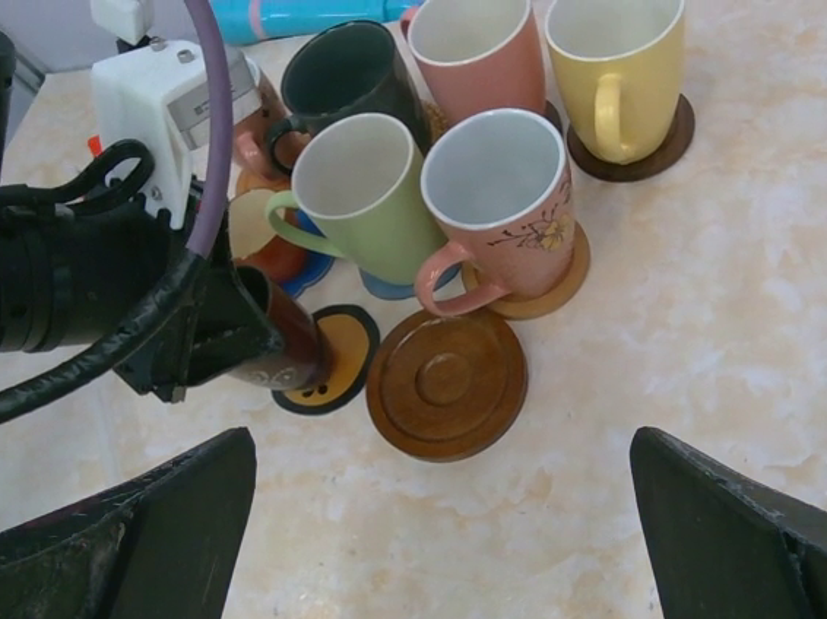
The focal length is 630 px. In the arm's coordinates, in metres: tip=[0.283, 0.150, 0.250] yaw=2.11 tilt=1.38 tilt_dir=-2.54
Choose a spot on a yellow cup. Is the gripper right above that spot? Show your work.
Yellow cup: pixel (611, 32)
Going straight down, the gripper lands at: (582, 589)
Error right in the picture ≈ 0.062 m
Error up in the picture ≈ 0.324 m
Picture right, in the arm's axes = (cos(yaw), sin(yaw)) = (cos(2.11), sin(2.11)) = (-0.513, 0.858)
Picture up, in the arm's axes = (-sin(yaw), cos(yaw)) = (-0.858, -0.513)
Move = error right * picture right + error up * picture up = 0.062 * (-0.513, 0.858) + 0.324 * (-0.858, -0.513) = (-0.310, -0.113) m
Target = tip + move = (0.283, 0.150) + (-0.310, -0.113) = (-0.027, 0.037) m
Length of the move = sqrt((-0.310)^2 + (-0.113)^2) = 0.330 m
Lined up (within 0.02 m)? 0.330 >= 0.02, so no
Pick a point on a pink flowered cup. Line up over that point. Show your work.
Pink flowered cup: pixel (496, 175)
Going straight down, the gripper lands at: (582, 589)
Error right in the picture ≈ -0.020 m
Error up in the picture ≈ 0.231 m
Picture right, in the arm's axes = (cos(yaw), sin(yaw)) = (cos(2.11), sin(2.11)) = (-0.513, 0.858)
Picture up, in the arm's axes = (-sin(yaw), cos(yaw)) = (-0.858, -0.513)
Move = error right * picture right + error up * picture up = -0.020 * (-0.513, 0.858) + 0.231 * (-0.858, -0.513) = (-0.188, -0.136) m
Target = tip + move = (0.283, 0.150) + (-0.188, -0.136) = (0.095, 0.014) m
Length of the move = sqrt((-0.188)^2 + (-0.136)^2) = 0.232 m
Lined up before the move (within 0.02 m)? 0.232 >= 0.02, so no
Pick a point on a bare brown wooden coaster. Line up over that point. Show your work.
Bare brown wooden coaster: pixel (447, 375)
Going straight down, the gripper lands at: (582, 589)
Error right in the picture ≈ -0.074 m
Error up in the picture ≈ 0.135 m
Picture right, in the arm's axes = (cos(yaw), sin(yaw)) = (cos(2.11), sin(2.11)) = (-0.513, 0.858)
Picture up, in the arm's axes = (-sin(yaw), cos(yaw)) = (-0.858, -0.513)
Move = error right * picture right + error up * picture up = -0.074 * (-0.513, 0.858) + 0.135 * (-0.858, -0.513) = (-0.078, -0.133) m
Target = tip + move = (0.283, 0.150) + (-0.078, -0.133) = (0.205, 0.017) m
Length of the move = sqrt((-0.078)^2 + (-0.133)^2) = 0.154 m
Lined up before the move (within 0.02 m)? 0.154 >= 0.02, so no
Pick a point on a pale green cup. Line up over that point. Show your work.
Pale green cup: pixel (357, 167)
Going straight down, the gripper lands at: (582, 589)
Error right in the picture ≈ -0.112 m
Error up in the picture ≈ 0.256 m
Picture right, in the arm's axes = (cos(yaw), sin(yaw)) = (cos(2.11), sin(2.11)) = (-0.513, 0.858)
Picture up, in the arm's axes = (-sin(yaw), cos(yaw)) = (-0.858, -0.513)
Move = error right * picture right + error up * picture up = -0.112 * (-0.513, 0.858) + 0.256 * (-0.858, -0.513) = (-0.162, -0.227) m
Target = tip + move = (0.283, 0.150) + (-0.162, -0.227) = (0.121, -0.077) m
Length of the move = sqrt((-0.162)^2 + (-0.227)^2) = 0.279 m
Lined up before the move (within 0.02 m)? 0.279 >= 0.02, so no
